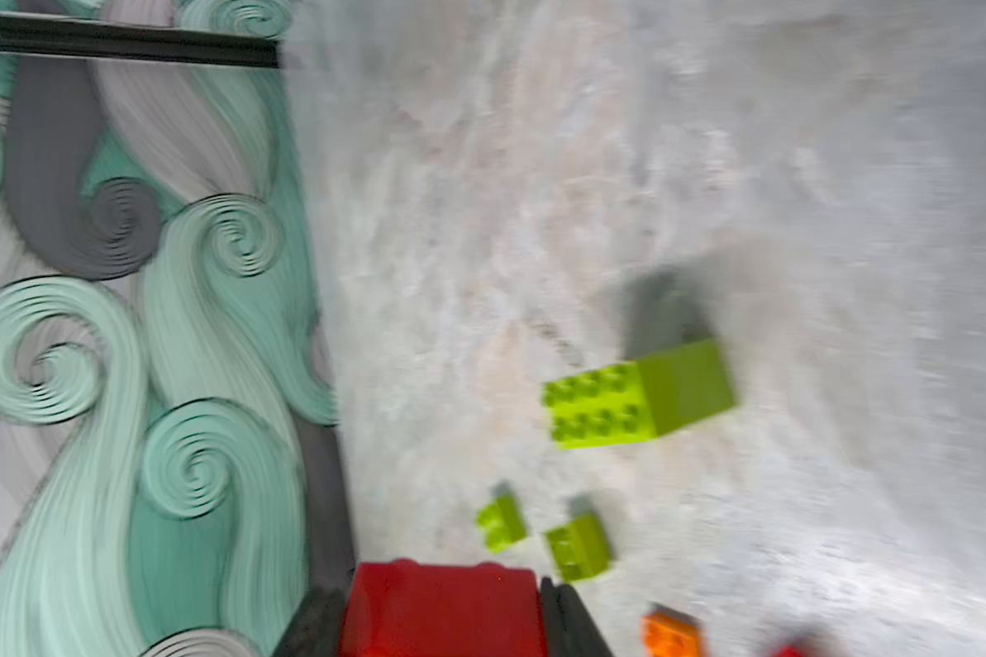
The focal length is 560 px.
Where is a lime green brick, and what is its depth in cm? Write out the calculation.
Position in the image: (634, 401)
Edge pixels: (552, 424), (728, 375)
Apparent size = sqrt((728 - 552)^2 + (424 - 375)^2) = 183 px
Real size ≈ 7.8 cm
Distance = focal length * real size / apparent size = 560 * 7.8 / 183 = 23.9 cm
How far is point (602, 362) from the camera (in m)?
0.31
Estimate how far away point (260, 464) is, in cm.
77.6
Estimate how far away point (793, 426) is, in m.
0.23
